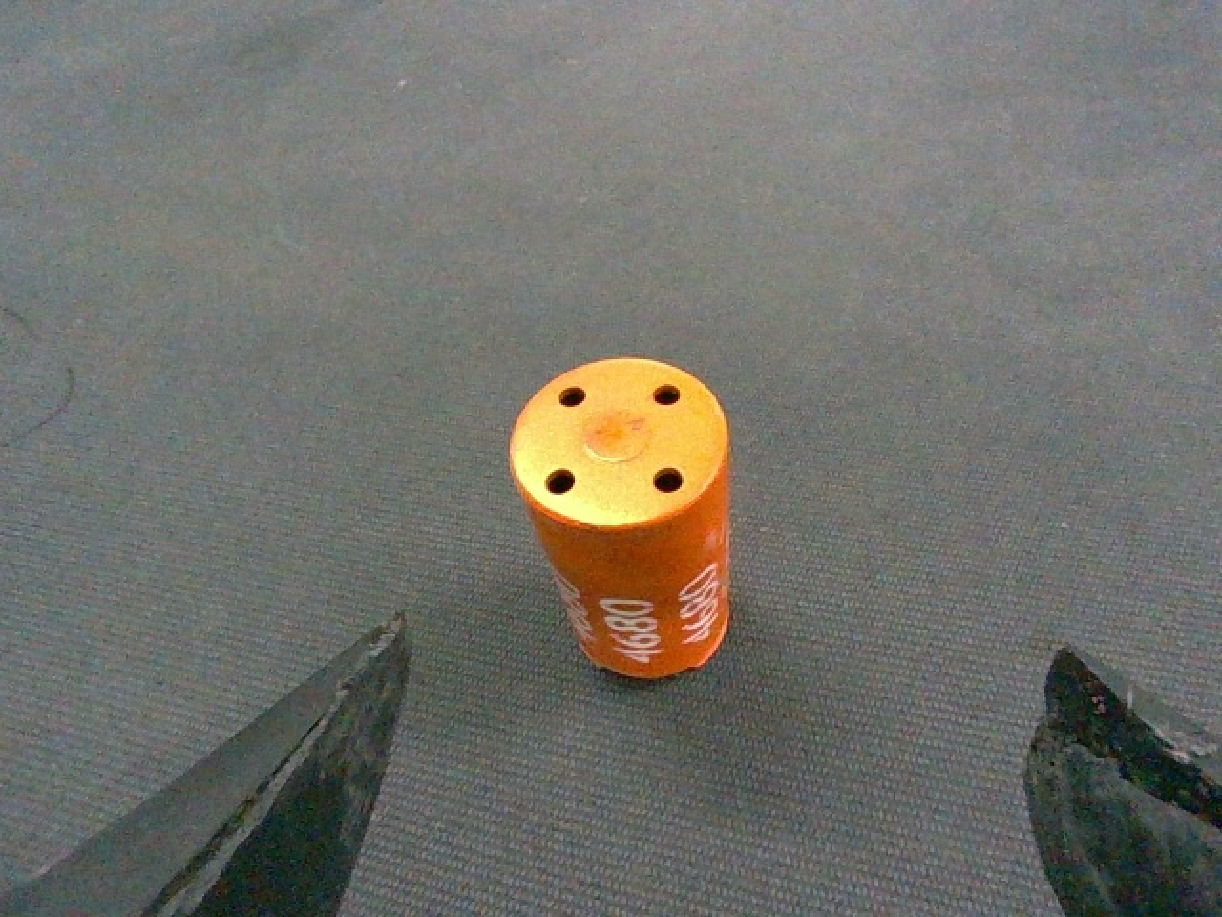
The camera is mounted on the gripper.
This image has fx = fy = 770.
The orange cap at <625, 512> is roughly 4 cm across.
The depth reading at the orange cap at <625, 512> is 15 cm.
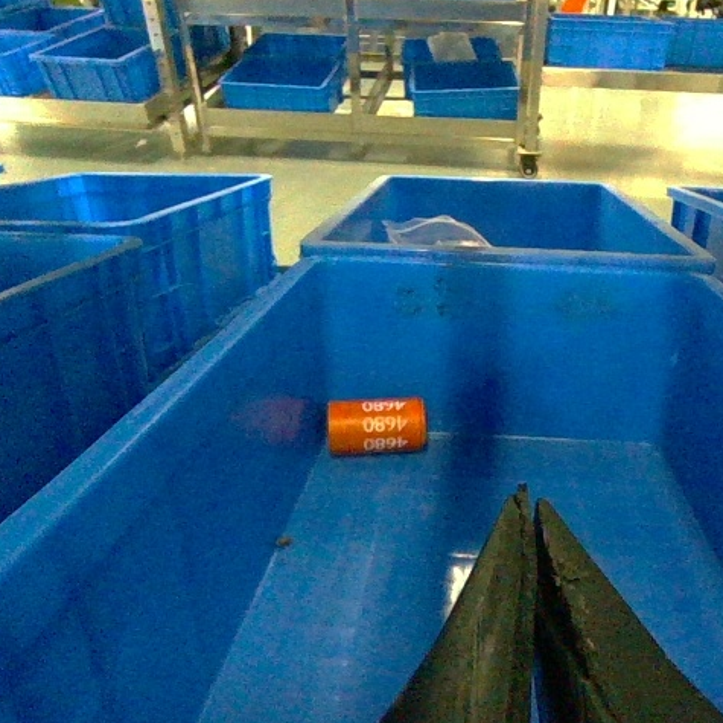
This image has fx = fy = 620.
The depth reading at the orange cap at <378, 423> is 50 cm.
